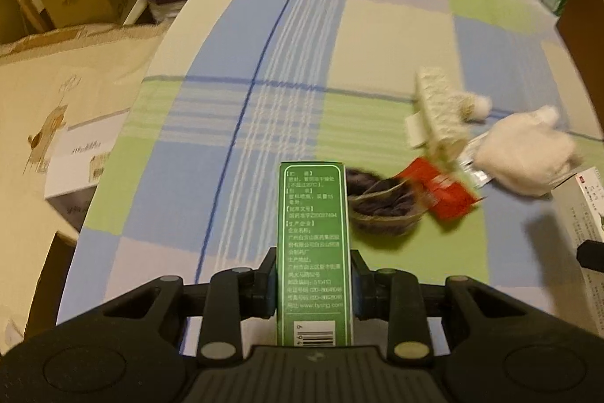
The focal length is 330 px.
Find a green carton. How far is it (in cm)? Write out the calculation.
Position in the image: (314, 246)
Edges: (277, 254), (350, 253)
Apparent span = √((350 - 277)² + (254 - 253)²) = 73 px
Actual span ≈ 2.9 cm
Depth = focal length · actual span / apparent span = 330 · 2.9 / 73 = 13.1 cm
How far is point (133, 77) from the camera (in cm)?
69.0
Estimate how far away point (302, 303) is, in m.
0.120
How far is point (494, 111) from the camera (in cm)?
31.1
